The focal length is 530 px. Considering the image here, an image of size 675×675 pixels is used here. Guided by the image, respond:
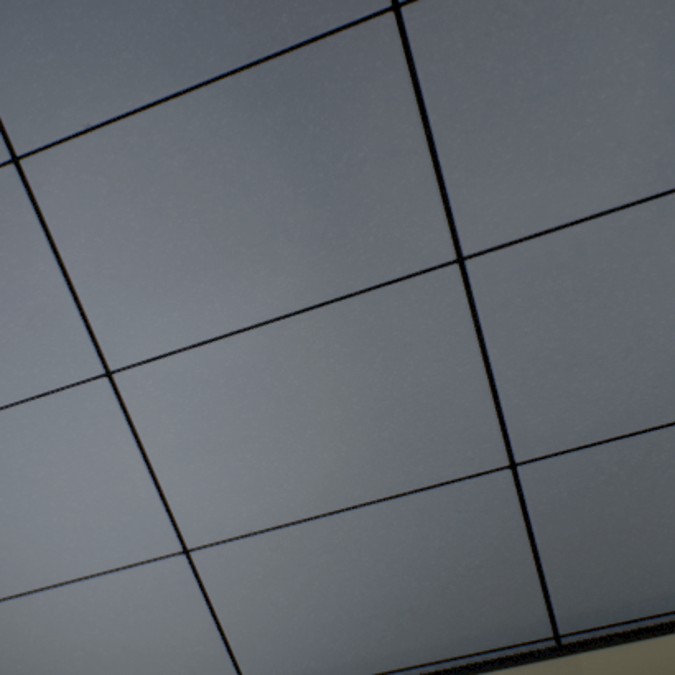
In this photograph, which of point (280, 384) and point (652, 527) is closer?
point (280, 384)

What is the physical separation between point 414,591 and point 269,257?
2.91 ft

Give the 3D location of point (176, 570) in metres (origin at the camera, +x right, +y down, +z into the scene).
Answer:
(-0.41, 0.59, 1.27)

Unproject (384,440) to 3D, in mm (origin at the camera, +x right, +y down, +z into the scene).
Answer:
(102, 240, 1214)

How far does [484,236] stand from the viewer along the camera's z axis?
3.69ft

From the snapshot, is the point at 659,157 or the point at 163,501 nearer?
the point at 659,157

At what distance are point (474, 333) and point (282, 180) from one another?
519 mm

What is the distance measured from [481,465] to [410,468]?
0.16 meters

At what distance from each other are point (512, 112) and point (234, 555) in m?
1.16

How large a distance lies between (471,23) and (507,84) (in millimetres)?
129

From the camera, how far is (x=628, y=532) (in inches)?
50.3

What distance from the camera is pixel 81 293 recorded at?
1123mm

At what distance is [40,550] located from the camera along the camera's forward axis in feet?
4.11

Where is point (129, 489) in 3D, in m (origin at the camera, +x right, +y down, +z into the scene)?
(-0.51, 0.37, 1.22)

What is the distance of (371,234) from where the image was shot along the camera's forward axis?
112cm

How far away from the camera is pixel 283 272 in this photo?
3.70 feet

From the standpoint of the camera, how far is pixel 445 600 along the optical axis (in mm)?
1306

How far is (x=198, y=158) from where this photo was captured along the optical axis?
1075 mm

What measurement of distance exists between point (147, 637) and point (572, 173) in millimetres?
1489

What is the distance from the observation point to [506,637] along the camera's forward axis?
1333 mm

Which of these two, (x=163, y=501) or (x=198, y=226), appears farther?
(x=163, y=501)
